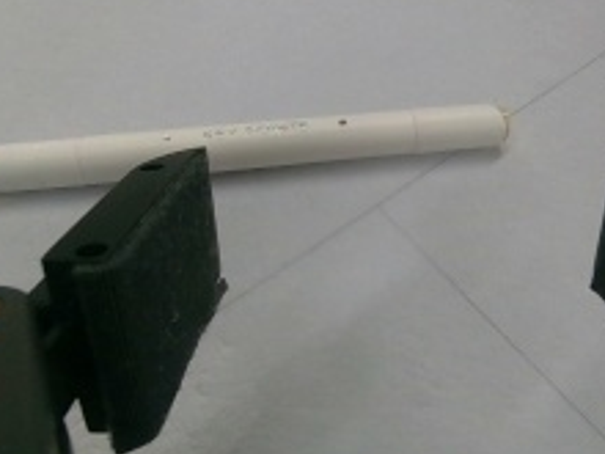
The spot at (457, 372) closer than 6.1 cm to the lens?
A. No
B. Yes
A
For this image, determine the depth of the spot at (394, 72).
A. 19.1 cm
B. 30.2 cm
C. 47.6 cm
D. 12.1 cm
A
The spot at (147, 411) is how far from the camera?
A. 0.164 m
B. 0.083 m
B
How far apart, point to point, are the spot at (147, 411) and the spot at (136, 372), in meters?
0.007 m
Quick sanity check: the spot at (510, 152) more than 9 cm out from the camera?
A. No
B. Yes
B
